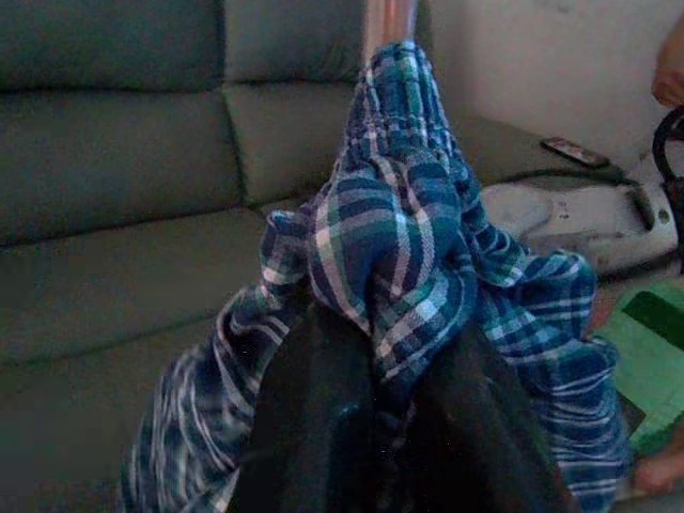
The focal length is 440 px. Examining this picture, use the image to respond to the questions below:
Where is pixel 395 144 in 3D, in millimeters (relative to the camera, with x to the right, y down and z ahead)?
(11, -24, 93)

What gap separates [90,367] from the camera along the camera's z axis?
20.91 inches

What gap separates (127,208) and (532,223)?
2.594ft

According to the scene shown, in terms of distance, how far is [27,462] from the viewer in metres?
0.42

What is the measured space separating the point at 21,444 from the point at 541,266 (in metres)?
0.53

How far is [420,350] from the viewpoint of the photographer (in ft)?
0.21

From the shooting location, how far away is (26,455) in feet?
1.40

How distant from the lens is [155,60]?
0.83m

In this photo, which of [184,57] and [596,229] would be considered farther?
[184,57]

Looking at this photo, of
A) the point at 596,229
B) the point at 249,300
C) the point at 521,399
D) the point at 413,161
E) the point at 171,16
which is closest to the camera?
the point at 521,399

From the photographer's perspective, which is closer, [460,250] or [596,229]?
[460,250]

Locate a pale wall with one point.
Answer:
[534, 65]

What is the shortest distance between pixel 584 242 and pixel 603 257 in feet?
0.04

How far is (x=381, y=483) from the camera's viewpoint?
0.07 m

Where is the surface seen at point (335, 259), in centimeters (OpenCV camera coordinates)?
(-0.2, 0.1, 6.7)

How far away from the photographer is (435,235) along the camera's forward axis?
0.07 metres

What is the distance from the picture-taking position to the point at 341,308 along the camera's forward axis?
0.07m

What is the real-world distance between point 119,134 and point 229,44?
0.29 metres
